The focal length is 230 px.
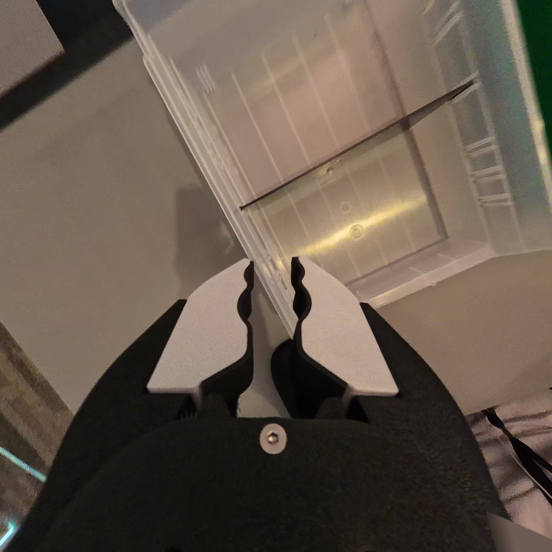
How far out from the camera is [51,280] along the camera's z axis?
29.6 cm

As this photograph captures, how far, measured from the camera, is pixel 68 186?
0.884ft

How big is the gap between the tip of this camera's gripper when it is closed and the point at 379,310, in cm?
20.5

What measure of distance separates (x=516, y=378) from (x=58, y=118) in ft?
2.091

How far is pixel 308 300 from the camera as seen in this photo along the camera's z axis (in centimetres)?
9.5

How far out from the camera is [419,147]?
0.816 ft

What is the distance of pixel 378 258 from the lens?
278mm

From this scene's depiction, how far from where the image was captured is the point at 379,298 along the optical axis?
9.44 inches

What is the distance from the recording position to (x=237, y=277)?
0.355 ft

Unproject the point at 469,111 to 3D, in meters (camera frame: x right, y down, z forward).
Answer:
(0.170, -0.144, 0.203)

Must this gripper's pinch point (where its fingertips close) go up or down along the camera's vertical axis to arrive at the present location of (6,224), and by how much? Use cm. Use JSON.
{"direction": "up", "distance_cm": 5.4}

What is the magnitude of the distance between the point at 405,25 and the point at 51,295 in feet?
1.646

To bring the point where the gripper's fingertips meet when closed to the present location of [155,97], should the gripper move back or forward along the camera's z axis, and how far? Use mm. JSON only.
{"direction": "forward", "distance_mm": 102}

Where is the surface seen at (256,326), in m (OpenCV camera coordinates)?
(-0.026, 0.066, 0.302)

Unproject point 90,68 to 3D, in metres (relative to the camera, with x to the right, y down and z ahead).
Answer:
(-0.193, -0.216, 0.241)

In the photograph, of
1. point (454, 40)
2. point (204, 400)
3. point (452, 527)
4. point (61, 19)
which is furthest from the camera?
point (61, 19)

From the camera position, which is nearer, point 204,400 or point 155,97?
point 204,400

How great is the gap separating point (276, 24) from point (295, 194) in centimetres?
15.9

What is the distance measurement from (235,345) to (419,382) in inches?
2.15

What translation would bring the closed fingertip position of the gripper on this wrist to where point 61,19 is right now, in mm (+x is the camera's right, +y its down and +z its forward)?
(-213, -248, 88)

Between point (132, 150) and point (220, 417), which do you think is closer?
point (220, 417)

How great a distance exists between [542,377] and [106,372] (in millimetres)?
477

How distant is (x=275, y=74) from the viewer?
0.237 meters

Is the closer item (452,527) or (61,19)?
(452,527)

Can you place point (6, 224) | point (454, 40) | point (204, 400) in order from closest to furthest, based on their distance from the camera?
point (204, 400), point (454, 40), point (6, 224)

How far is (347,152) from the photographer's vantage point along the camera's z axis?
25.2 centimetres

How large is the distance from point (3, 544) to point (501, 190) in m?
2.726
